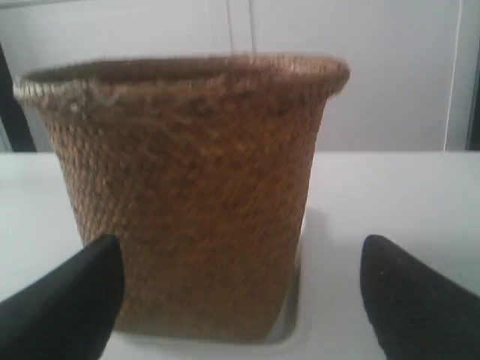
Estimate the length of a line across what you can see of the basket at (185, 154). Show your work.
Real size ≈ 29.4 cm
Opposite edges: (181, 58), (181, 336)
Apparent size = 336 - 58 = 278 px
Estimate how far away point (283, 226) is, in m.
0.296
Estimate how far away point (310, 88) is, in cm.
23.2
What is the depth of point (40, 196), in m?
0.661
